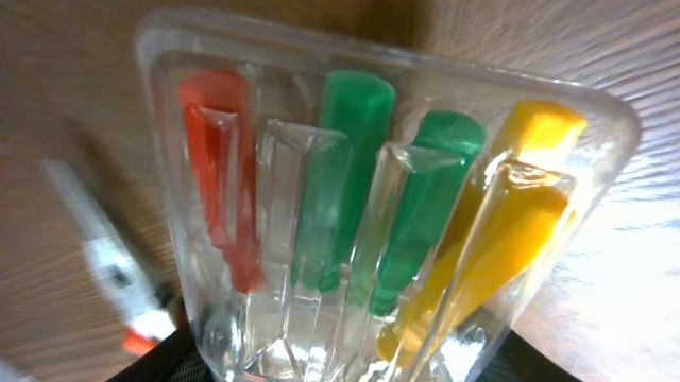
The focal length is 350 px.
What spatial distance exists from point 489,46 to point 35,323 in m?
0.23

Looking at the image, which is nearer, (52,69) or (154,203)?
(52,69)

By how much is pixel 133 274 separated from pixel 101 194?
32mm

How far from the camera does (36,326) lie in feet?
0.57

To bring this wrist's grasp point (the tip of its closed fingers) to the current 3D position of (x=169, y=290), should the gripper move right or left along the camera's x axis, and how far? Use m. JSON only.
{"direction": "left", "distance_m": 0.069}

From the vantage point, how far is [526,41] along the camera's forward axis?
0.280 feet

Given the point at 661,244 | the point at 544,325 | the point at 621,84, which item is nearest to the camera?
the point at 621,84

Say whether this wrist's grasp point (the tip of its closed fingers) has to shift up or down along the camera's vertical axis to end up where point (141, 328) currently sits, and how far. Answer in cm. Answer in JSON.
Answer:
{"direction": "down", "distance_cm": 2.3}

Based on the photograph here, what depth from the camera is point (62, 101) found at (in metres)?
0.11

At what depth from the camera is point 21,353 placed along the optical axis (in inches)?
7.38

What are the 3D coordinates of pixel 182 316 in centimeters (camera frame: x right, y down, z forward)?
(-6.6, 5.4, 14.6)

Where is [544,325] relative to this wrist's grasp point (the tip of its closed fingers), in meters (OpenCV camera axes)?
(0.080, 0.017, 0.036)

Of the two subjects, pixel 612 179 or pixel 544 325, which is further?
pixel 544 325

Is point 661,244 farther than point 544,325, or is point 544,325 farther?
point 544,325

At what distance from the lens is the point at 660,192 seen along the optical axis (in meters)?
0.10

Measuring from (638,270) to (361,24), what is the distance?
12.0 cm

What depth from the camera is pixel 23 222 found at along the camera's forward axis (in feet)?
0.45

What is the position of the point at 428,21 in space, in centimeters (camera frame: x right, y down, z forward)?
(2.3, -4.2, 8.6)

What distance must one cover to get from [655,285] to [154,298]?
7.09 inches

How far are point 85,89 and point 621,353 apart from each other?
0.21 m

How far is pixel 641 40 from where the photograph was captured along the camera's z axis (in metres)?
0.08

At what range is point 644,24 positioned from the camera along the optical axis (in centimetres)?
8.1

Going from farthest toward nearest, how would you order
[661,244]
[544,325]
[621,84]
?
[544,325] > [661,244] > [621,84]

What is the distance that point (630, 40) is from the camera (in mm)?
83

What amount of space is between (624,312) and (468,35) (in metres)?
0.12

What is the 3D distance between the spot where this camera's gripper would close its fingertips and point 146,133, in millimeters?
83

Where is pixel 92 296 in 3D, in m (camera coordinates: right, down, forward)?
(-0.111, 0.049, 0.156)
